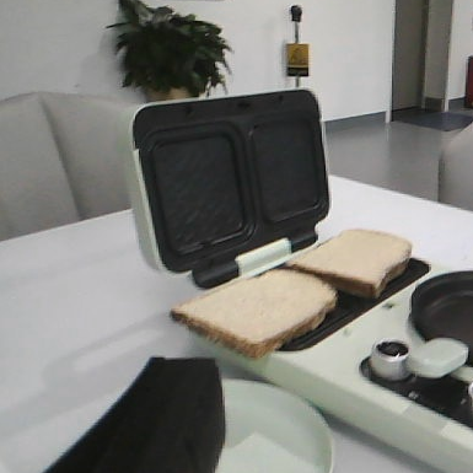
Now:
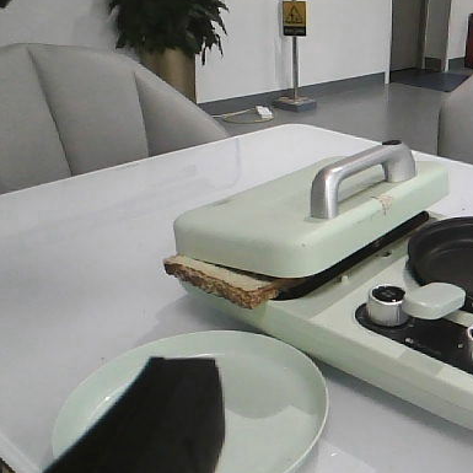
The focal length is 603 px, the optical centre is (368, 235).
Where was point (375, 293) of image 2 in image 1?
[379, 347]
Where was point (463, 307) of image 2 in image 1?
[466, 363]
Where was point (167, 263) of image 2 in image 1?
[174, 312]
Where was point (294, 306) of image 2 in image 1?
[298, 358]
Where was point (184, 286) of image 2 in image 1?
[190, 336]
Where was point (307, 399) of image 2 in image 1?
[313, 452]
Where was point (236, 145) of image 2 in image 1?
hidden
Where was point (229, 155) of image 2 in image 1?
hidden
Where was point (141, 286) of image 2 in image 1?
[149, 334]
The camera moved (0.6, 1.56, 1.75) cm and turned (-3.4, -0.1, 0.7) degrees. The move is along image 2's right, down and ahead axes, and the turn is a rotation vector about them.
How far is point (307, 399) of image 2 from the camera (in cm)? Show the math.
In image 1: (313, 452)
Lens distortion: small
Without the rotation = (313, 452) rotated by (3.4, 0.1, -0.7) degrees = (317, 413)
Parallax in y = 413 - 399 = 14 px
Pixels from centre = 413 - 235 = 178 px
Depth = (focal length * move down - pixels from centre * move ahead) / parallax = (603 * 1.56 - 178 * 1.75) / 14 = (940.68 - 311.5) / 14 = 629.18 / 14 = 44.9 cm
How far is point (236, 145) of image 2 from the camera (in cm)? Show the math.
In image 1: hidden, so can't triangulate
Estimated depth ≈ 107.5 cm
